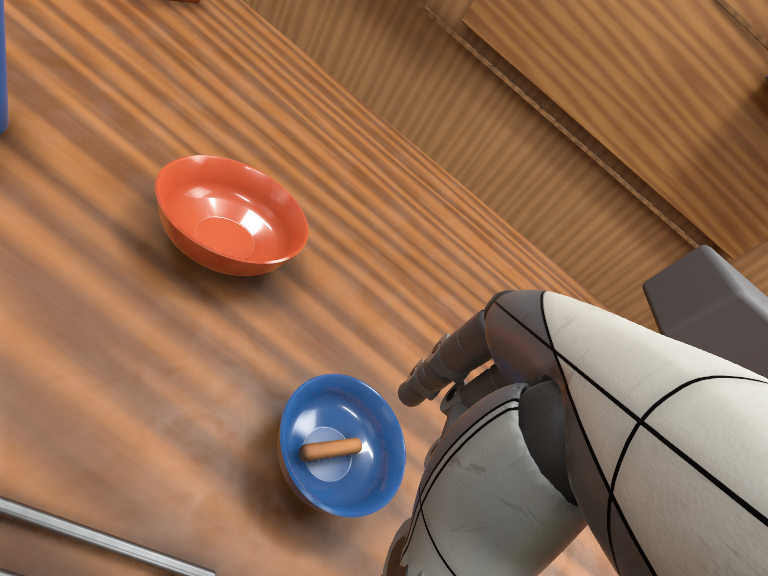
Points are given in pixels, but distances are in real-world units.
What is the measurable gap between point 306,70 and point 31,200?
0.671 metres

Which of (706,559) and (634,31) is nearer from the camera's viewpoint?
(706,559)

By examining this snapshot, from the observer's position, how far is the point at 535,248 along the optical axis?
966 millimetres

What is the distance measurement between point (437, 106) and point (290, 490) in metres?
1.557

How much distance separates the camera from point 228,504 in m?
0.282

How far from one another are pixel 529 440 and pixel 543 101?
1.631m

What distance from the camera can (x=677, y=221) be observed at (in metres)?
1.494

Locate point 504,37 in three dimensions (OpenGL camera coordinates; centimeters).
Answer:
(41.3, 85.8, -135.0)

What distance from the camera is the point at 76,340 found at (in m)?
0.294

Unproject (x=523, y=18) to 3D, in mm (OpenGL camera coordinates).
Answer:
(463, 894, -1307)

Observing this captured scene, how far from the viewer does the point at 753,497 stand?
0.045 metres

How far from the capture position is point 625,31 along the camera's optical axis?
4.071 feet

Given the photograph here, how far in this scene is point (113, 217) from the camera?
1.229 ft

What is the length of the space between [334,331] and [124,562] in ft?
0.836

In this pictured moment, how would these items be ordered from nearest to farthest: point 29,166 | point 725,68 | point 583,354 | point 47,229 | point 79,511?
point 583,354 → point 79,511 → point 47,229 → point 29,166 → point 725,68

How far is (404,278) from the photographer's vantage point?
0.578 m

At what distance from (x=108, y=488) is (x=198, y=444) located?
5.8cm

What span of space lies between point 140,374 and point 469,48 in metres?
1.504

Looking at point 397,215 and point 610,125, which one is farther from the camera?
point 610,125

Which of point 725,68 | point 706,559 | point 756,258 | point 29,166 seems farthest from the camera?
point 756,258

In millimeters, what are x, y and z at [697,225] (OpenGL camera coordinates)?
(1152, 230, -1449)

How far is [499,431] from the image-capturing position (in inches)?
3.16
